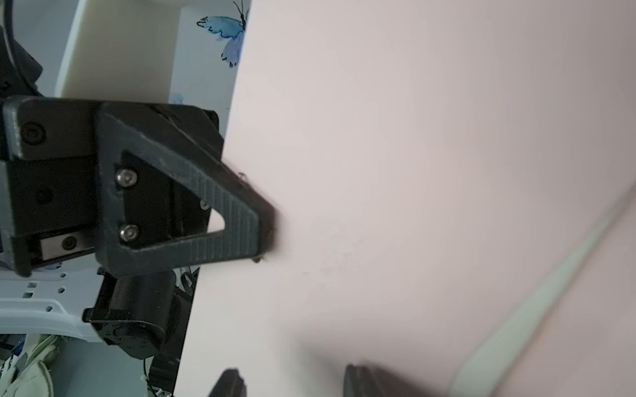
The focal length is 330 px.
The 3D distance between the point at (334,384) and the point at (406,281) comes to 4 centimetres.
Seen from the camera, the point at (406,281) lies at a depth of 7 centimetres.
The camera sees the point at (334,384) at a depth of 9 centimetres.
